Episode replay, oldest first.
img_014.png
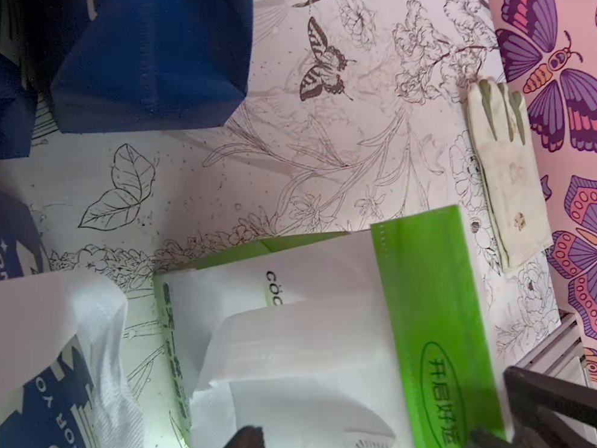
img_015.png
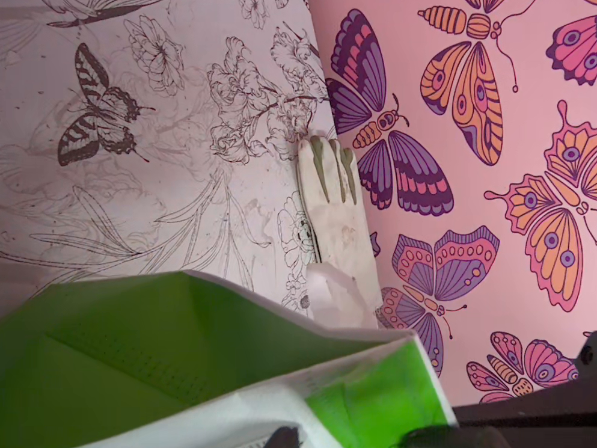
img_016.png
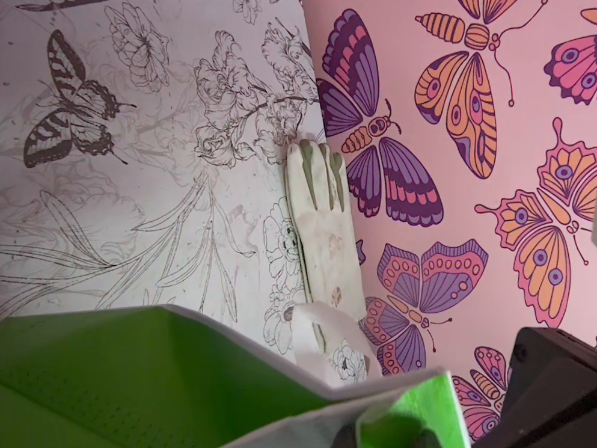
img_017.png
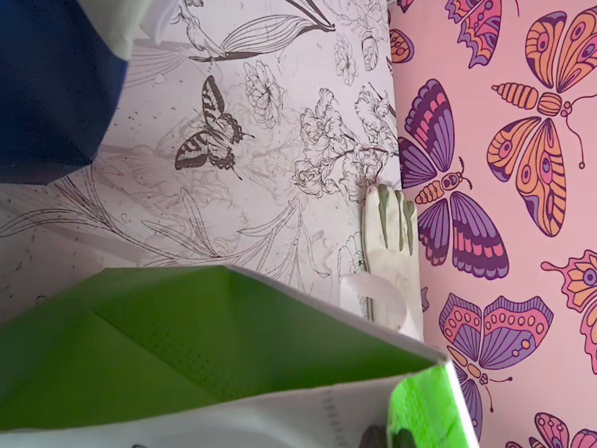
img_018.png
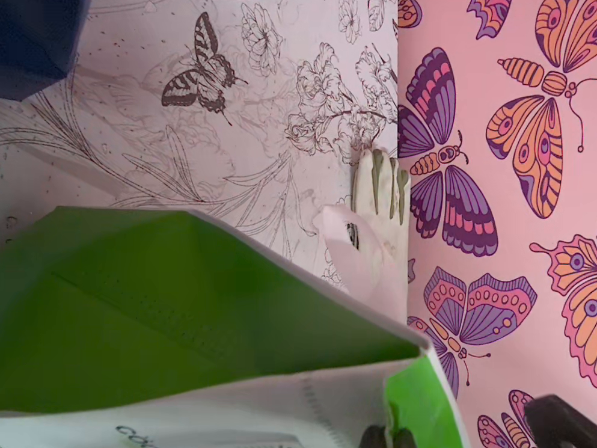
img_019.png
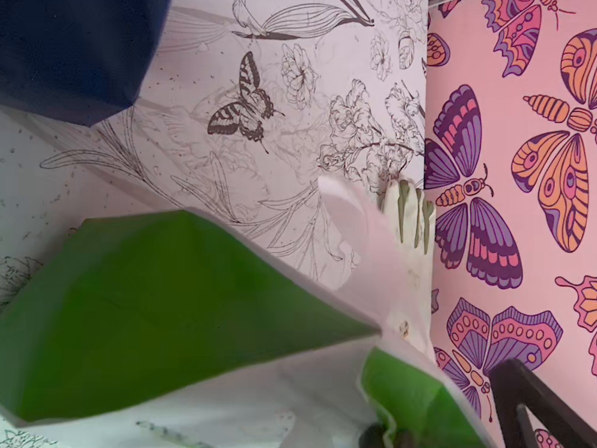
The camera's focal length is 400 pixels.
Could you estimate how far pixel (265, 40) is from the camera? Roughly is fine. About 41 cm.
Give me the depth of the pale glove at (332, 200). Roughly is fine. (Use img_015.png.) About 55 cm.
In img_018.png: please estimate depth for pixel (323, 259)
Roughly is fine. About 49 cm.
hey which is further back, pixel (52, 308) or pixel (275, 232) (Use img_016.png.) Pixel (275, 232).
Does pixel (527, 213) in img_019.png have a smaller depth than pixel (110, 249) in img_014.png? No.
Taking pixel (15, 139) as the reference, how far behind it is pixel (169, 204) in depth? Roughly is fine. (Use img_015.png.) About 8 cm.
